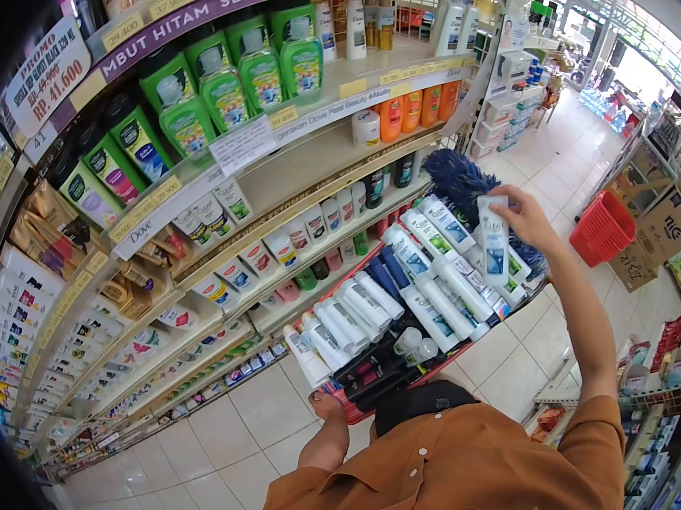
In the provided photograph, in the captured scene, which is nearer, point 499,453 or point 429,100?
point 499,453

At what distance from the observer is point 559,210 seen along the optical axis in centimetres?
144.6

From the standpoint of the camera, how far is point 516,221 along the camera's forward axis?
0.336 metres

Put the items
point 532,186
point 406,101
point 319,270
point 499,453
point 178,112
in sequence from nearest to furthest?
point 499,453
point 178,112
point 406,101
point 319,270
point 532,186

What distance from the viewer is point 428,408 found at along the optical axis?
0.407m

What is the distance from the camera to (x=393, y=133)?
584 millimetres

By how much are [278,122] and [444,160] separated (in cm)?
41.1

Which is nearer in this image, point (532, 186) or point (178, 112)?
point (178, 112)

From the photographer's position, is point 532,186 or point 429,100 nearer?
point 429,100

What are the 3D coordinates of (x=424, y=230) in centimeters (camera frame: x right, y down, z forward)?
(18.8, -5.6, 56.4)

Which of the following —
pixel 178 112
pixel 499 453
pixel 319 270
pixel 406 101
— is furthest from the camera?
pixel 319 270

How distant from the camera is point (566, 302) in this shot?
274 mm

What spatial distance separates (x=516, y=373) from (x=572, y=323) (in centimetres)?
111.7

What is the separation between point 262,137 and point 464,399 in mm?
621

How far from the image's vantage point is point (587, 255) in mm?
1175

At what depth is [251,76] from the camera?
1.003 feet

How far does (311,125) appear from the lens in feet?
1.334

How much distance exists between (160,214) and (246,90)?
23.3 cm

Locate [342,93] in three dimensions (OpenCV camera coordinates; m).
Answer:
(-0.002, -0.274, 0.384)

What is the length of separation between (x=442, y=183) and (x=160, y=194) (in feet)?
1.972

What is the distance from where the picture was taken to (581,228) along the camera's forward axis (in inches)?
45.51

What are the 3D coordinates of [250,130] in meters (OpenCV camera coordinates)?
(-0.139, -0.186, 0.346)

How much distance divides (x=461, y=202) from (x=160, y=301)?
0.733 m
